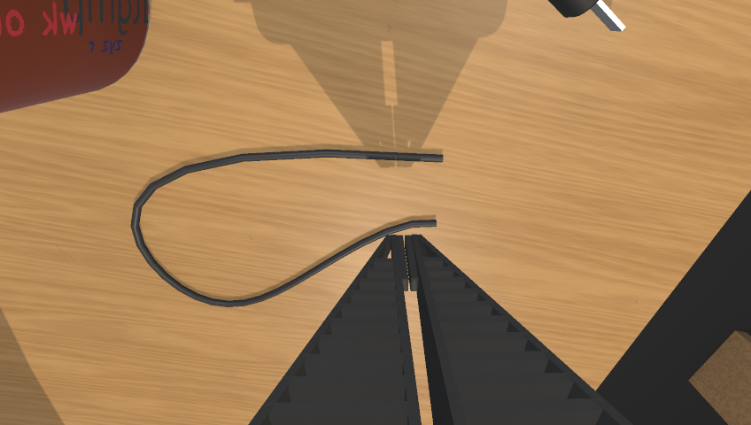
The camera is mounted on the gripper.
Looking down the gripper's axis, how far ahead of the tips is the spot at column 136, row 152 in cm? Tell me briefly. Still 2.7cm.
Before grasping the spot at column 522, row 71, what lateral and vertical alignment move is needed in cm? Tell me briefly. 4.5cm to the right and 5.7cm up in the gripper frame.
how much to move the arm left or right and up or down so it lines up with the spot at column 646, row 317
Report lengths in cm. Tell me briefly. I'd say 13.9cm to the right and 7.0cm down.
